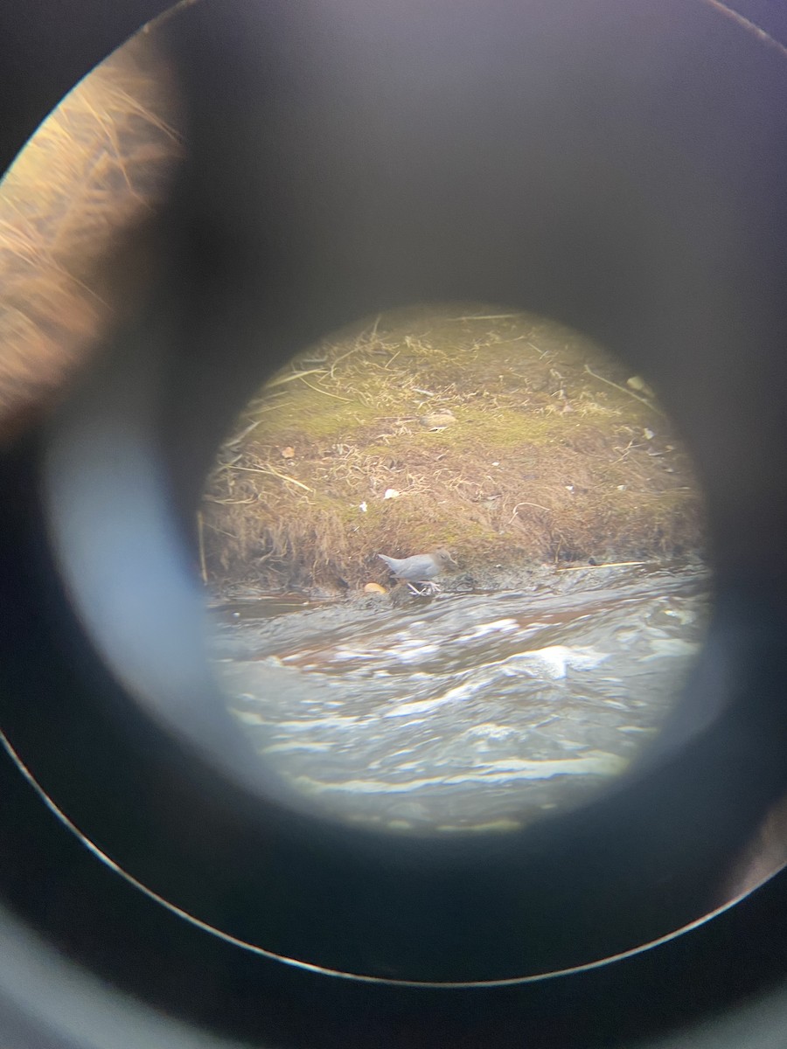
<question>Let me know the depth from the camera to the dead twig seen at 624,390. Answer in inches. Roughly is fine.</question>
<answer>I'd estimate 73 inches.</answer>
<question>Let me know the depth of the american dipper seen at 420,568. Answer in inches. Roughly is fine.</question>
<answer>I'd estimate 79 inches.</answer>
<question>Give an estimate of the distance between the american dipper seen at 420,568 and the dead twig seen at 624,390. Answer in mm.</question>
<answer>About 563 millimeters.</answer>
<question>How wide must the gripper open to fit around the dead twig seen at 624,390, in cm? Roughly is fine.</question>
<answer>I'd say 1 centimeter.</answer>
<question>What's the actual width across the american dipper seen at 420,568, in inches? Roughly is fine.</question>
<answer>3 inches, roughly.</answer>
